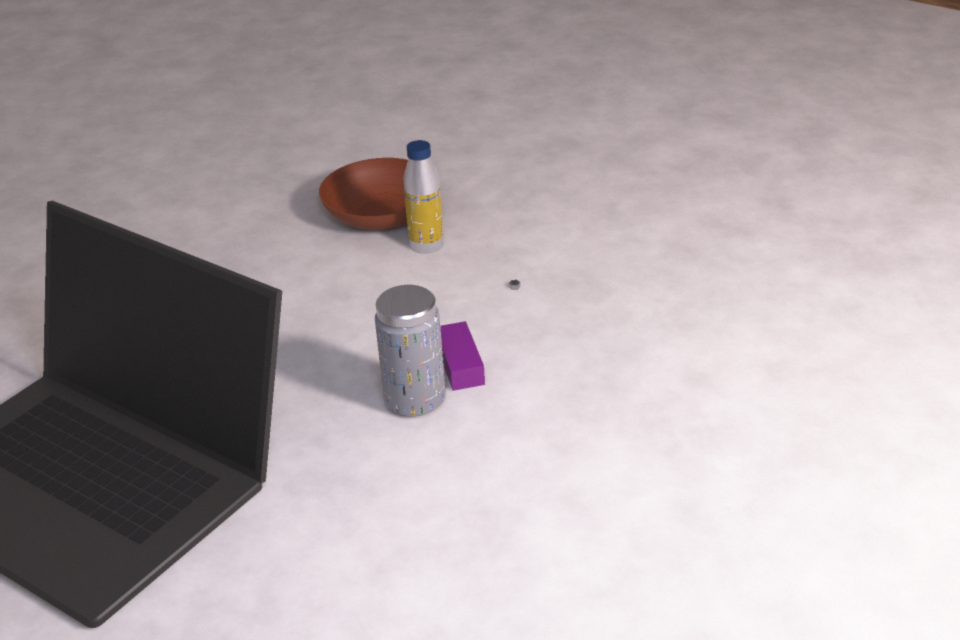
distance from camera to the laptop at pixel (132, 415)? No need to be exact.
about 5 ft
Tell me if the bowl at pixel (367, 193) is beyond 10 ft from the camera.
no
Based on this photo, what's the distance between the laptop at pixel (132, 415) and the jar at pixel (410, 350)? No need to be exact.
about 1 ft
Measure the bottle at pixel (422, 199) to the surface at (533, 385), straight line. No need to be exact.
about 1 ft
